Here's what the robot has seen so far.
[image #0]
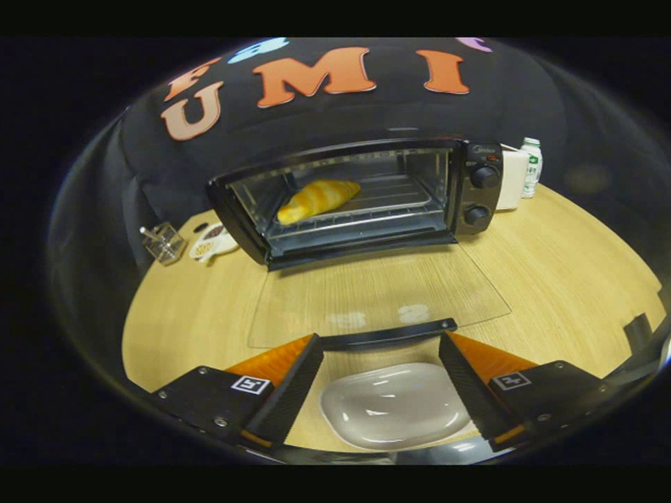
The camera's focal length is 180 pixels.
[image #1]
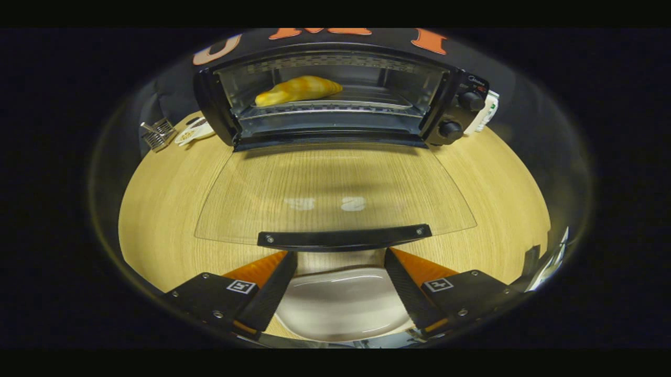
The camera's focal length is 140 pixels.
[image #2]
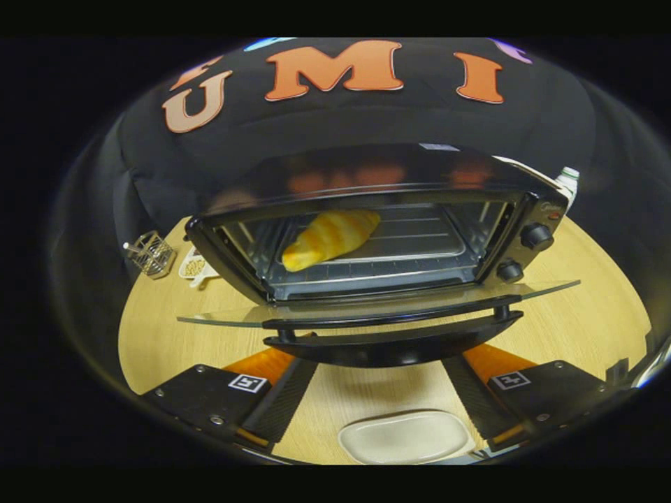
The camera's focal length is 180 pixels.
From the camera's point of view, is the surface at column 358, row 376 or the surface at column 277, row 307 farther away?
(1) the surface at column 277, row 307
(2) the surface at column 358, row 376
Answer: (1)
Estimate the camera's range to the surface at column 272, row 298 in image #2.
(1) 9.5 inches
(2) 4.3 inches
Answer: (1)
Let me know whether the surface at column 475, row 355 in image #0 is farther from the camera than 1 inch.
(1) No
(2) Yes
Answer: (2)
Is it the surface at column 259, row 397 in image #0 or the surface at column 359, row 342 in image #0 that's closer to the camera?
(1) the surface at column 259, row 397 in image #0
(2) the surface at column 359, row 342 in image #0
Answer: (1)
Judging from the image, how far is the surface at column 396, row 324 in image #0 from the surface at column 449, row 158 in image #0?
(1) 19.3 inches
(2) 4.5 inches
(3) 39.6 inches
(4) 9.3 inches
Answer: (4)
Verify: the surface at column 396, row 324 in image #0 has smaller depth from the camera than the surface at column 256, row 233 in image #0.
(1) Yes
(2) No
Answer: (1)
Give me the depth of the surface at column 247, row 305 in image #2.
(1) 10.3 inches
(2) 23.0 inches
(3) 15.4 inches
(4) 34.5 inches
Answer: (1)
